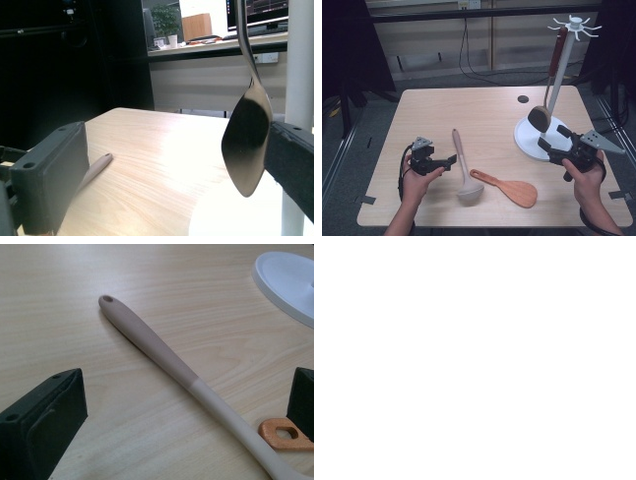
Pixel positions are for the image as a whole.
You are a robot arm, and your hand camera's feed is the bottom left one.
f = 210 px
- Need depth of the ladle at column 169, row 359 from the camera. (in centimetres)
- Approximately 17.8 cm.
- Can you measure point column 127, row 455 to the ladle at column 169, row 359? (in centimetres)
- Approximately 7.9 cm.
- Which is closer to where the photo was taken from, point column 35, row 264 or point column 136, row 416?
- Point column 136, row 416.
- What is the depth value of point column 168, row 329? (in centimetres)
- Approximately 22.3 cm.
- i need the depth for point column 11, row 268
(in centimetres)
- Approximately 23.8 cm.
